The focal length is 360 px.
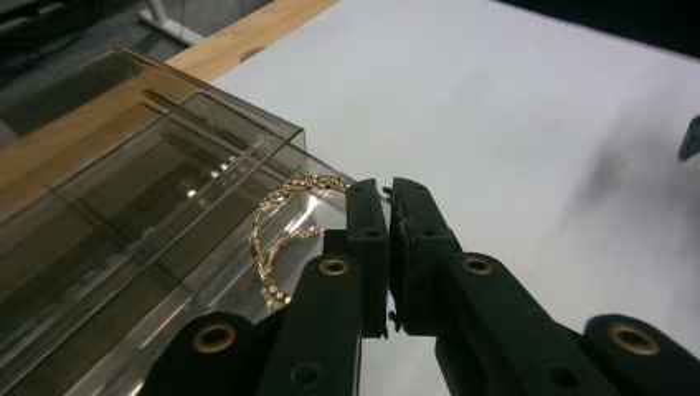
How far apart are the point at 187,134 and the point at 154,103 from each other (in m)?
0.029

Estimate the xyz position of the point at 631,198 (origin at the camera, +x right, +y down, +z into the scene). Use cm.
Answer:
(21.4, 0.0, 27.1)

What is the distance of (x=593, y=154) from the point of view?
11.73 inches

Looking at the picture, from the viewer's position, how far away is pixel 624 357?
0.175 ft

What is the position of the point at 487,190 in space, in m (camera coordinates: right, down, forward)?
(0.106, -0.006, 0.276)

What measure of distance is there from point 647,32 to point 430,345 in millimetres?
462

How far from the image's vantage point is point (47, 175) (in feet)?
0.669

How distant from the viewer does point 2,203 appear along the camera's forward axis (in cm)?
19.6

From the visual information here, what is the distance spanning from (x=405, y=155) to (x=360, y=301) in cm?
24.3

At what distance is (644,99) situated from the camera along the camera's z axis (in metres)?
0.339

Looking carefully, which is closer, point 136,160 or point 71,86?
point 71,86

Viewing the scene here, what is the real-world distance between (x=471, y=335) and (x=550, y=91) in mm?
358

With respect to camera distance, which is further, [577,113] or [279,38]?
[279,38]

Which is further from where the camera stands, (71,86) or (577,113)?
(577,113)

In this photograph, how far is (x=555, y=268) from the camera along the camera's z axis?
0.238 m

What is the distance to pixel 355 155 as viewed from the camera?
296 mm

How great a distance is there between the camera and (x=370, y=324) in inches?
3.05
